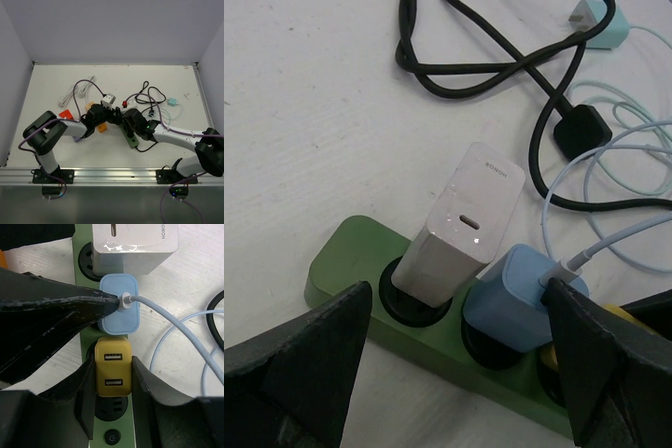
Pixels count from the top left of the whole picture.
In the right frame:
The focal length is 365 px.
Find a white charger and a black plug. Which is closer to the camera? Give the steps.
White charger: at (459, 229), depth ≈ 13.5 cm
Black plug: at (582, 131), depth ≈ 27.4 cm
Compare the depths: 13.5 < 27.4
Answer: white charger
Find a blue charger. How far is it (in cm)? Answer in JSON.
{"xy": [514, 300], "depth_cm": 14.6}
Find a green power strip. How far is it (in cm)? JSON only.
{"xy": [347, 267], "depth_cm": 17.1}
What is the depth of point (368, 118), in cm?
23.8
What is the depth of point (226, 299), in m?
0.173
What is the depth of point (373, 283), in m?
0.172
